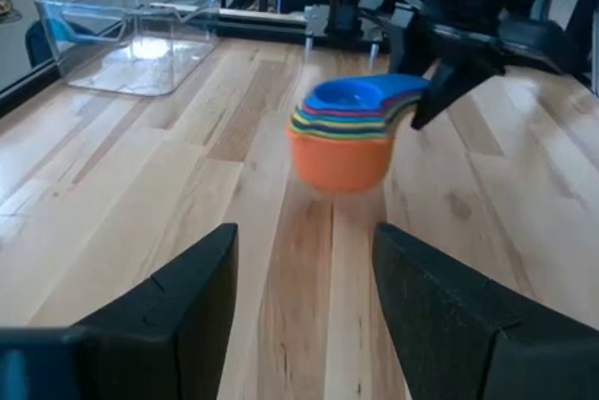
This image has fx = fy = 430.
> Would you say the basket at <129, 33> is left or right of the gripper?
Left.
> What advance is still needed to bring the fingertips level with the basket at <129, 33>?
About 0.411 meters along the axis.
